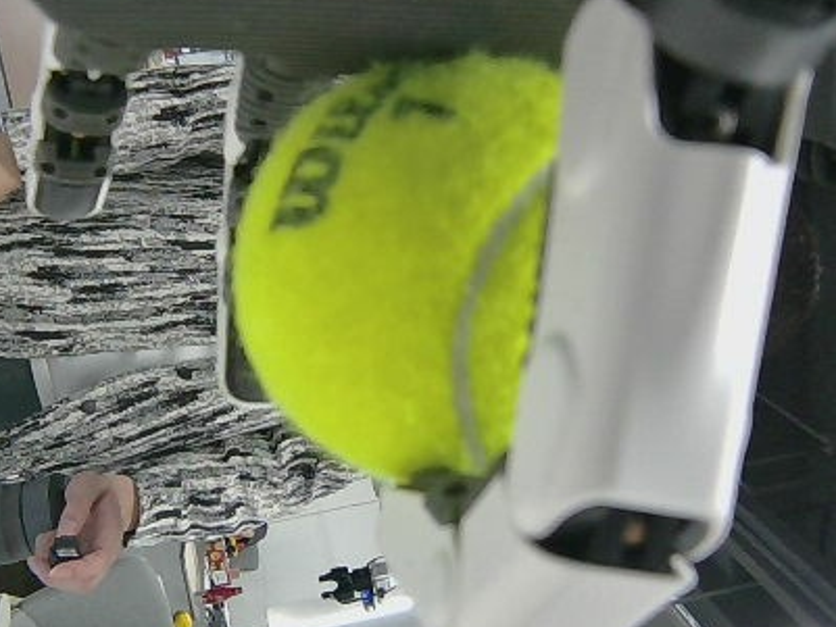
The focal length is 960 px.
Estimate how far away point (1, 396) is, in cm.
111.2
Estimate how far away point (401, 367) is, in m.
0.10
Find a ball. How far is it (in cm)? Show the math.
Location: (401, 269)
Edges: (358, 470), (411, 63)
Span in pixels = √((411 − 358)² + (470 − 63)²) = 410 px
Physical span ≈ 4.8 cm
Depth = focal length × physical span ÷ span in pixels = 960 × 4.8 ÷ 410 = 11.2 cm
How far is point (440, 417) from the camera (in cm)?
10.6
